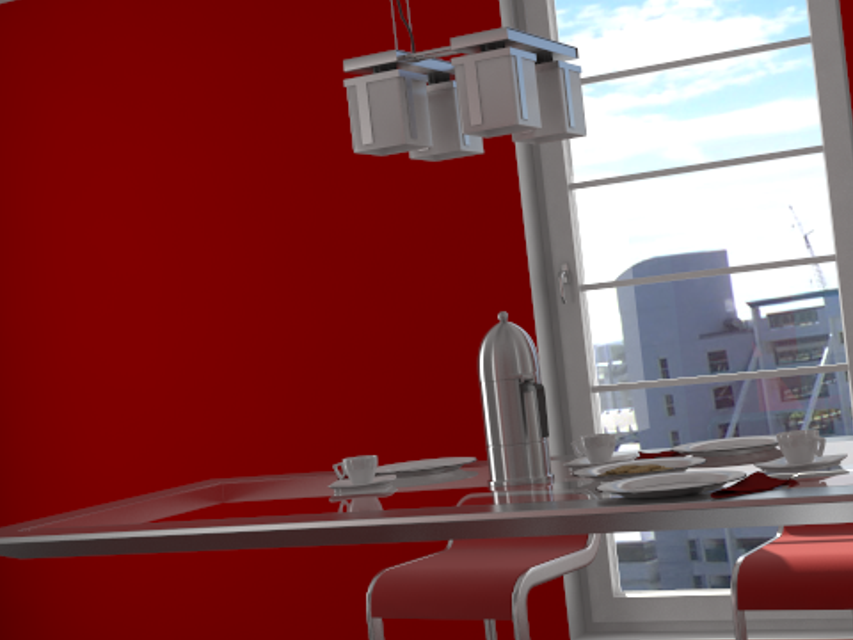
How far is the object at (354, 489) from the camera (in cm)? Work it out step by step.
Edges: (329, 486), (396, 485)
Actual span: about 12.1 cm
Apparent span = sqrt((396 - 329)^2 + (486 - 485)^2) = 67 px
Focal length: about 1580 px
Depth = focal length * actual span / apparent span = 1580 * 12.1 / 67 = 285.3 cm
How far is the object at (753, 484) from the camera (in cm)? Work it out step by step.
Edges: (711, 495), (797, 480)
Actual span: about 12.1 cm
Apparent span = sqrt((797 - 711)^2 + (495 - 480)^2) = 87 px
Depth = focal length * actual span / apparent span = 1580 * 12.1 / 87 = 219.7 cm
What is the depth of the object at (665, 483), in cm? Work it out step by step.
Edges: (598, 491), (748, 474)
Actual span: about 21.6 cm
Apparent span = sqrt((748 - 598)^2 + (491 - 474)^2) = 151 px
Depth = focal length * actual span / apparent span = 1580 * 21.6 / 151 = 226.0 cm
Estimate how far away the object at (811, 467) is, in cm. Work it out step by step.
Edges: (757, 466), (844, 460)
Actual span: about 13.1 cm
Apparent span = sqrt((844 - 757)^2 + (466 - 460)^2) = 87 px
Depth = focal length * actual span / apparent span = 1580 * 13.1 / 87 = 237.9 cm
